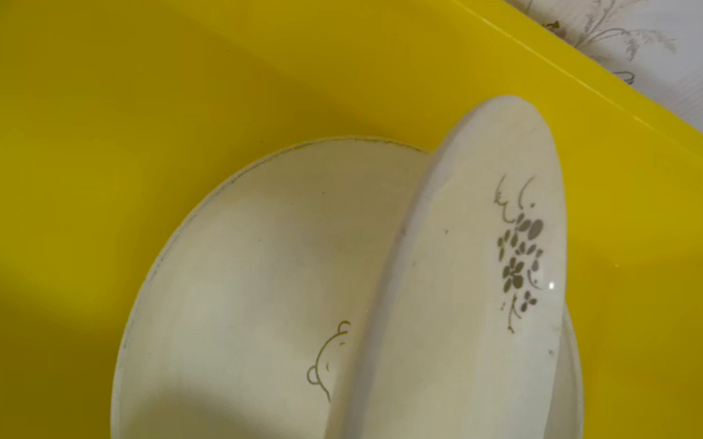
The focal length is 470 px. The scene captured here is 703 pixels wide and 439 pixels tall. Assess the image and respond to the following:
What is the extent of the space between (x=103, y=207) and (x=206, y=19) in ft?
0.310

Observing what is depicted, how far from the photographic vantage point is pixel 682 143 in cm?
18.6

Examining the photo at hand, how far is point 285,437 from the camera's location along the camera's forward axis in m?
0.199

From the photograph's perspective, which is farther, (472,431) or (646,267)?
(646,267)

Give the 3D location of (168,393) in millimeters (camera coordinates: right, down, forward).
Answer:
(-68, 60, 175)

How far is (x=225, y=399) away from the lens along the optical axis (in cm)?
18.8

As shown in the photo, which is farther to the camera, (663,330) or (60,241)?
(663,330)

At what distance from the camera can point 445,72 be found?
0.194 meters

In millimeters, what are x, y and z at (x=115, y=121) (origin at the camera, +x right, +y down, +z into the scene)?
(-106, -41, 206)

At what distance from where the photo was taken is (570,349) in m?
0.220

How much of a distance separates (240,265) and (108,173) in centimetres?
7.1

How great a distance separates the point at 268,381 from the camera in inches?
7.82

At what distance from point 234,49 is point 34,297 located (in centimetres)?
13.4

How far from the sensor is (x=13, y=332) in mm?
182

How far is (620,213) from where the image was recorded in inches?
9.41

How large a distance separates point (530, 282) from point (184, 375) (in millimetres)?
131

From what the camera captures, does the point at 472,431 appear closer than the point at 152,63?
Yes

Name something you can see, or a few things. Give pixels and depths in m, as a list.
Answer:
- cream plate (470,311): 0.160 m
